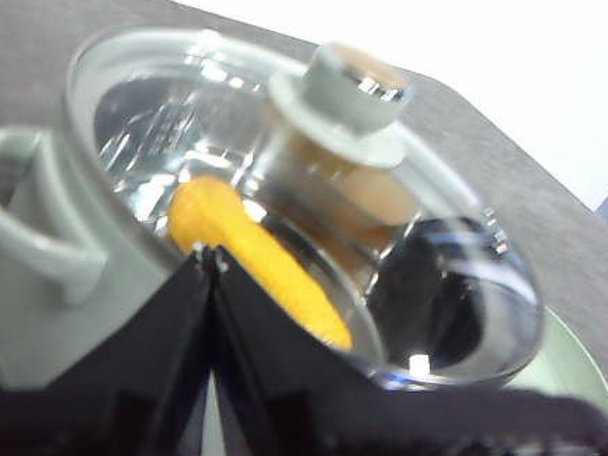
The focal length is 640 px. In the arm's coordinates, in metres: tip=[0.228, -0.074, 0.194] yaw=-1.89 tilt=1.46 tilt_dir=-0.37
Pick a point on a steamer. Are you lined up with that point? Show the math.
Steamer: pixel (52, 265)
Where the gripper would land if lowered vertically: below the picture
Gap right in the picture ≈ -0.028 m
Gap up in the picture ≈ 0.065 m
Picture right, in the arm's axes = (cos(yaw), sin(yaw)) = (cos(-1.89), sin(-1.89)) = (-0.314, -0.949)
Picture up, in the arm's axes = (-sin(yaw), cos(yaw)) = (0.949, -0.314)
Move = gap right × picture right + gap up × picture up = -0.028 × (-0.314, -0.949) + 0.065 × (0.949, -0.314) = (0.070, 0.006) m
Goal = tip + move = (0.228, -0.074) + (0.070, 0.006) = (0.298, -0.068) m
Distance to move = √(0.070² + 0.006²) = 0.070 m
Lined up (within 0.02 m)? 0.070 ≥ 0.02, so no
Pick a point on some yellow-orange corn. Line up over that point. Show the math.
Yellow-orange corn: pixel (256, 253)
Where the gripper would land if lowered vertically: below the picture
Gap right in the picture ≈ 0.068 m
Gap up in the picture ≈ 0.155 m
Picture right, in the arm's axes = (cos(yaw), sin(yaw)) = (cos(-1.89), sin(-1.89)) = (-0.314, -0.949)
Picture up, in the arm's axes = (-sin(yaw), cos(yaw)) = (0.949, -0.314)
Move = gap right × picture right + gap up × picture up = 0.068 × (-0.314, -0.949) + 0.155 × (0.949, -0.314) = (0.126, -0.113) m
Goal = tip + move = (0.228, -0.074) + (0.126, -0.113) = (0.354, -0.187) m
Distance to move = √(0.126² + (-0.113)²) = 0.169 m
Lined up before moving (within 0.02 m)? 0.169 ≥ 0.02, so no
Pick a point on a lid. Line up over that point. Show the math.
Lid: pixel (410, 265)
Where the gripper would land if lowered vertically: below the picture
Gap right in the picture ≈ 0.164 m
Gap up in the picture ≈ 0.184 m
Picture right, in the arm's axes = (cos(yaw), sin(yaw)) = (cos(-1.89), sin(-1.89)) = (-0.314, -0.949)
Picture up, in the arm's axes = (-sin(yaw), cos(yaw)) = (0.949, -0.314)
Move = gap right × picture right + gap up × picture up = 0.164 × (-0.314, -0.949) + 0.184 × (0.949, -0.314) = (0.123, -0.213) m
Goal = tip + move = (0.228, -0.074) + (0.123, -0.213) = (0.351, -0.287) m
Distance to move = √(0.123² + (-0.213)²) = 0.246 m
Lined up before moving (within 0.02 m)? 0.246 ≥ 0.02, so no
